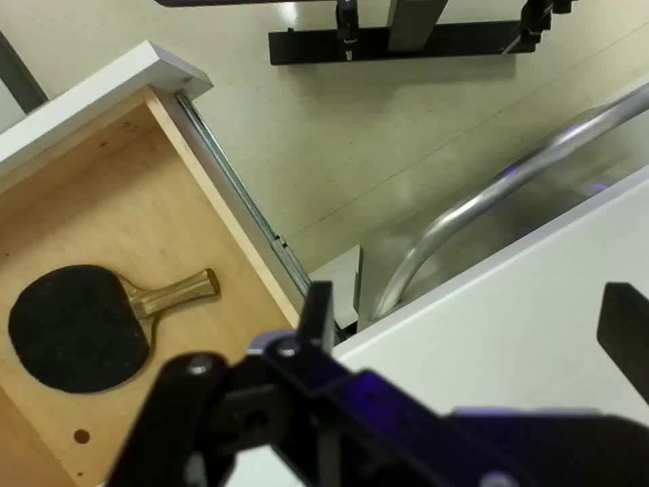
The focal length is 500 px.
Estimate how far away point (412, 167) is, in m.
1.277
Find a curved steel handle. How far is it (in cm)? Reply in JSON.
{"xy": [510, 177], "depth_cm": 51.5}
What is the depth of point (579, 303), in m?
0.434
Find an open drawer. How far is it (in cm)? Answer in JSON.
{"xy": [158, 222], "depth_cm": 56.8}
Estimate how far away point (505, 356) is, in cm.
43.7
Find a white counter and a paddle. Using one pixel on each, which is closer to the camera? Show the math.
White counter: pixel (578, 251), depth ≈ 43.0 cm
Paddle: pixel (80, 330), depth ≈ 57.6 cm
Compare the depths: 43.0 < 57.6
Answer: white counter
